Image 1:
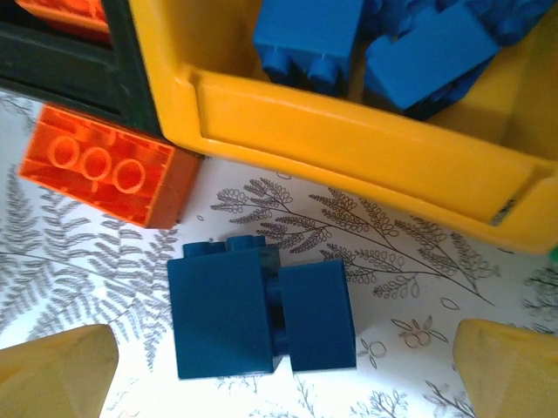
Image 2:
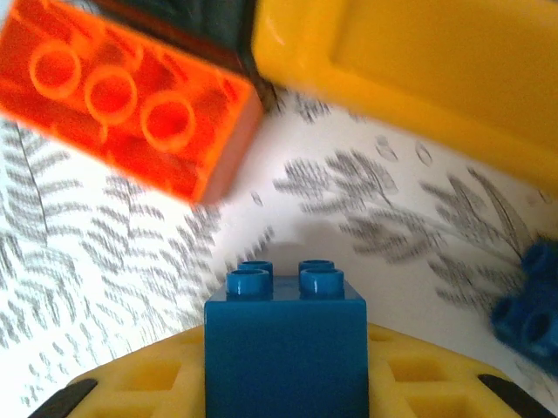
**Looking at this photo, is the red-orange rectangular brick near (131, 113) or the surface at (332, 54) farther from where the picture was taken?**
red-orange rectangular brick near (131, 113)

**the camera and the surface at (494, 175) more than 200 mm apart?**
No.

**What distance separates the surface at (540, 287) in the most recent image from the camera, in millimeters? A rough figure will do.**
89

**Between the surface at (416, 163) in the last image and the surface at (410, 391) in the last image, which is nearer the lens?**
surface at (410, 391) in the last image

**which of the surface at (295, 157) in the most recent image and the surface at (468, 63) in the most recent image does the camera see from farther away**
surface at (295, 157) in the most recent image

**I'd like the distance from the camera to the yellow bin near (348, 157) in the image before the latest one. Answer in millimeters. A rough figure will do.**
96

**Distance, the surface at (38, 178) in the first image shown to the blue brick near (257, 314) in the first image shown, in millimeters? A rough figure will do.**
107

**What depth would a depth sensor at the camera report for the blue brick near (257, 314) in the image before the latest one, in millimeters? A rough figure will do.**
104

